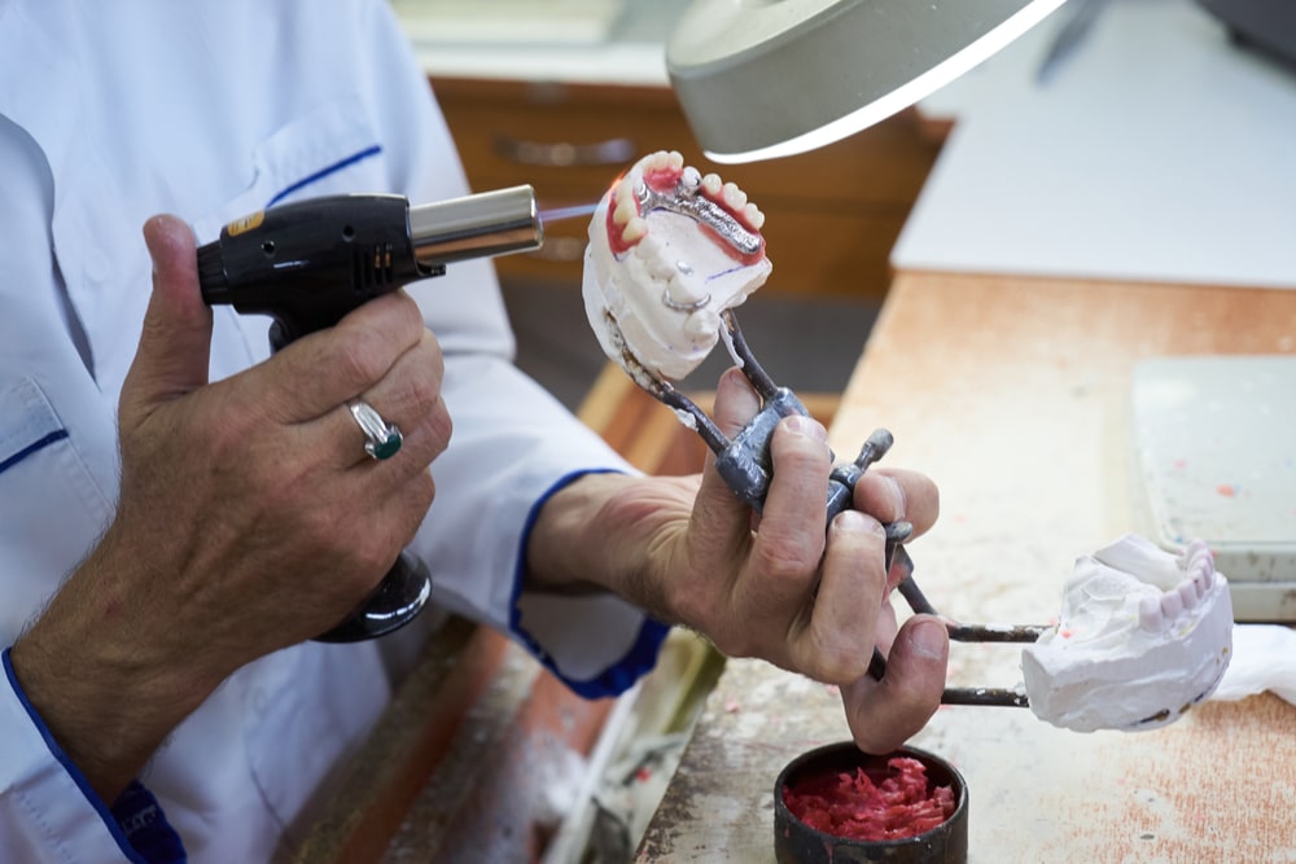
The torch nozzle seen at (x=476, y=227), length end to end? approx. 4.2 centimetres
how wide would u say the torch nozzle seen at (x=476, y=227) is approx. 2.0 centimetres
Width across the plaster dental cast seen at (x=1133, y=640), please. approx. 6.1 centimetres
